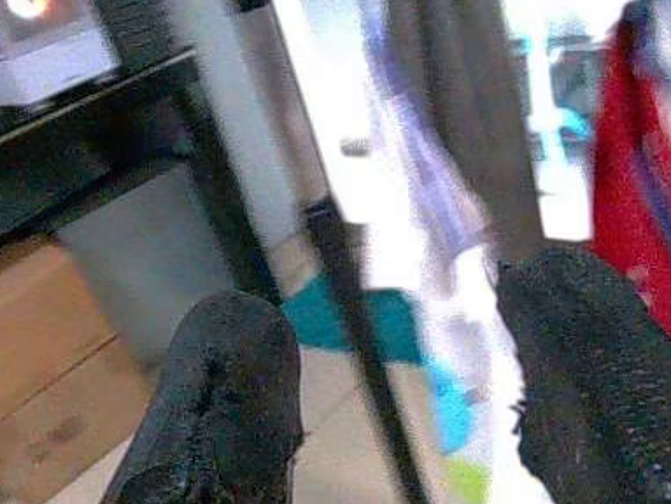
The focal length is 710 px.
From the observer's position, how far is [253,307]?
3.82 inches

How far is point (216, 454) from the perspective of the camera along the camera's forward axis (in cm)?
6.7

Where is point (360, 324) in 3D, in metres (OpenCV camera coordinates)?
(0.016, 0.048, 0.465)

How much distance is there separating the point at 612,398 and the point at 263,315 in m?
0.046

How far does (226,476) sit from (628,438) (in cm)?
3.6

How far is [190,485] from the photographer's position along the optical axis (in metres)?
0.063

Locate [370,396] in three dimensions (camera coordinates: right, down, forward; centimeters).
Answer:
(2.5, 10.1, 49.6)

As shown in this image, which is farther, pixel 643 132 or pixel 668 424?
pixel 643 132

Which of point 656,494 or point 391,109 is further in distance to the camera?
point 391,109

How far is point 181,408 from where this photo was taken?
0.071 meters

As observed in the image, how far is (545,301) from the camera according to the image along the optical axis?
8.4cm

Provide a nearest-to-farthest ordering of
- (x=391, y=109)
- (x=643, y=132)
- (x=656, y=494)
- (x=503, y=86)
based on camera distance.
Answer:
1. (x=656, y=494)
2. (x=643, y=132)
3. (x=391, y=109)
4. (x=503, y=86)

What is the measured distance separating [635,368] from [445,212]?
0.312m

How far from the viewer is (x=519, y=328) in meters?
0.090

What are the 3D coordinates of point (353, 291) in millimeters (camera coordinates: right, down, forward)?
(12, 25, 453)

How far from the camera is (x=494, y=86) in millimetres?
1129

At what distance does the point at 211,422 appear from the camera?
70mm

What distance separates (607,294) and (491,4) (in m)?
1.090

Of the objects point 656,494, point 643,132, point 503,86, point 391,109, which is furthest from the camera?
point 503,86

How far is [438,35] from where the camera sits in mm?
1130

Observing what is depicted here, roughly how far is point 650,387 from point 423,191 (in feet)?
1.076

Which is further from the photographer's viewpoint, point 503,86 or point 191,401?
point 503,86

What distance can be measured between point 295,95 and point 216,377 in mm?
347
